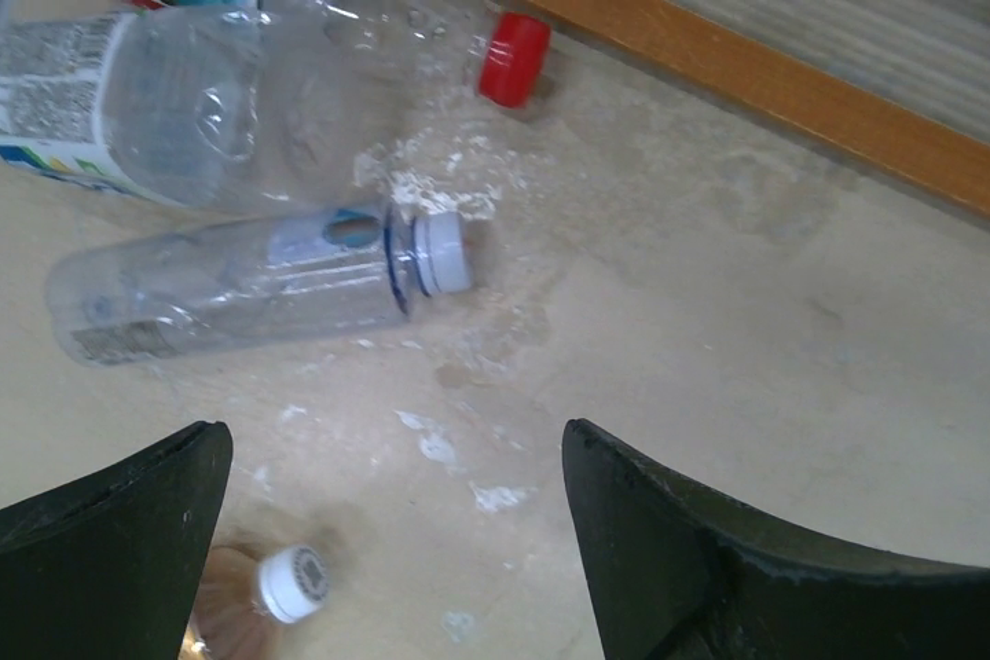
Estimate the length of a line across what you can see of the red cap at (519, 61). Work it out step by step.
Actual size ≈ 2.2 cm
Edges: (487, 51), (541, 69)
Apparent size = √((541 − 487)² + (69 − 51)²) = 57 px
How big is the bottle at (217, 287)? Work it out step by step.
Actual size ≈ 17.8 cm
Edges: (51, 311), (465, 252)
Apparent size = √((465 − 51)² + (311 − 252)²) = 418 px
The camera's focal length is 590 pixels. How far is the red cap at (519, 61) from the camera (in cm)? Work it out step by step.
Depth = focal length × actual size / apparent size = 590 × 2.2 / 57 = 22.8 cm
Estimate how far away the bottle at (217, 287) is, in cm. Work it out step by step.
Depth = focal length × actual size / apparent size = 590 × 17.8 / 418 = 25.1 cm
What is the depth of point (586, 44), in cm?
24.9
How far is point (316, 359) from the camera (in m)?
0.287
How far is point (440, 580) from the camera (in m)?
0.291
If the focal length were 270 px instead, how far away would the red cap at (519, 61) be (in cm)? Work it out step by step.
Depth = focal length × actual size / apparent size = 270 × 2.2 / 57 = 10.4 cm
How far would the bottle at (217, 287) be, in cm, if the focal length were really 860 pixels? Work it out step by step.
Depth = focal length × actual size / apparent size = 860 × 17.8 / 418 = 36.6 cm
